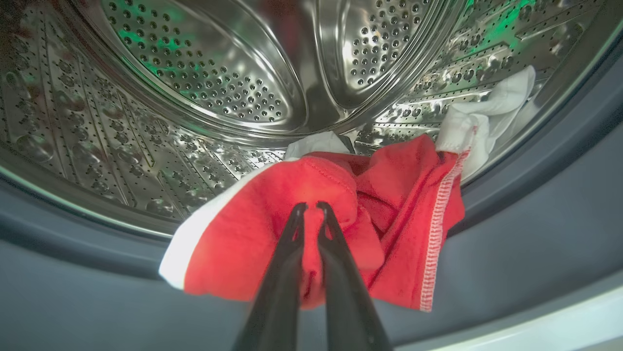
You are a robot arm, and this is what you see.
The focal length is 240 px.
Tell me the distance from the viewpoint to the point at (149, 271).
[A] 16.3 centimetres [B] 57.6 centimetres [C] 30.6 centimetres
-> A
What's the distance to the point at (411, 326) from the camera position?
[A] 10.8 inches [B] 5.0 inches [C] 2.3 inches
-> B
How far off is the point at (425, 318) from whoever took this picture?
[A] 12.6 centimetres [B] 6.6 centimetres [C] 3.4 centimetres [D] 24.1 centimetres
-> A
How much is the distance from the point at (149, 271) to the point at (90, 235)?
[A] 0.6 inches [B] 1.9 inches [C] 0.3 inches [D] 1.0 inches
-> B
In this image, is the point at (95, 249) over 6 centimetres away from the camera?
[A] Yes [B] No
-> A
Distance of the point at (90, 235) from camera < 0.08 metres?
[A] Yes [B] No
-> B
